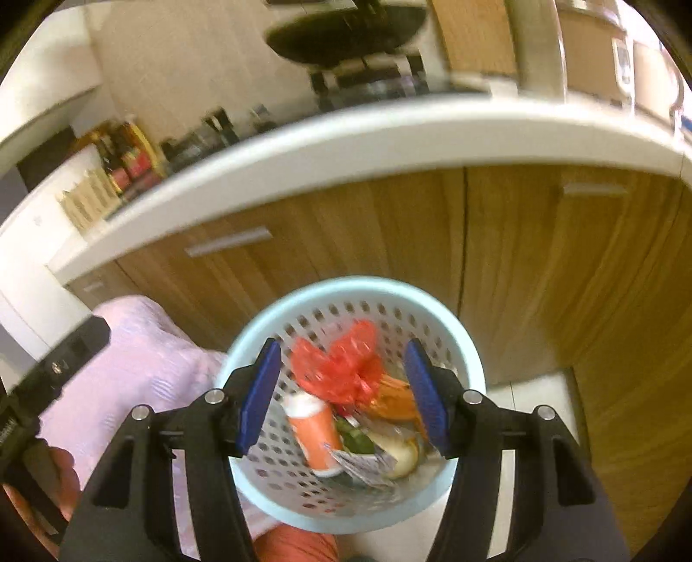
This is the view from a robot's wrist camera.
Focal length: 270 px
the surface at (312, 280) camera distance: 382 millimetres.
straight-line distance the surface at (427, 366) to the surface at (345, 126): 221 millimetres.
nearer the camera, the surface at (427, 366) or the surface at (508, 294): The surface at (427, 366).
further back: the surface at (345, 126) or the surface at (206, 379): The surface at (206, 379).
the surface at (206, 379) → the surface at (233, 350) length: 60 millimetres.
the surface at (538, 102) camera distance: 194 millimetres.
